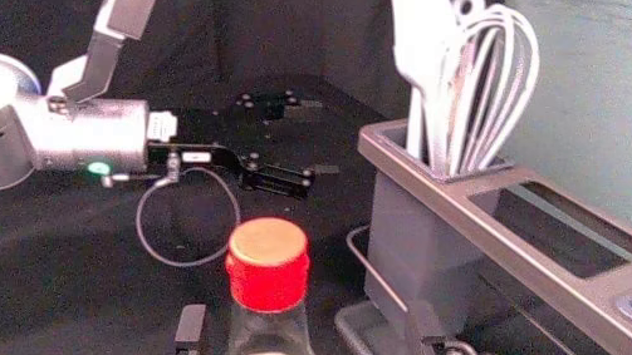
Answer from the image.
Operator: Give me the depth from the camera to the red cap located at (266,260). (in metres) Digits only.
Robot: 0.172
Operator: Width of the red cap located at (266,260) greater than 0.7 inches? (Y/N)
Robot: Y.
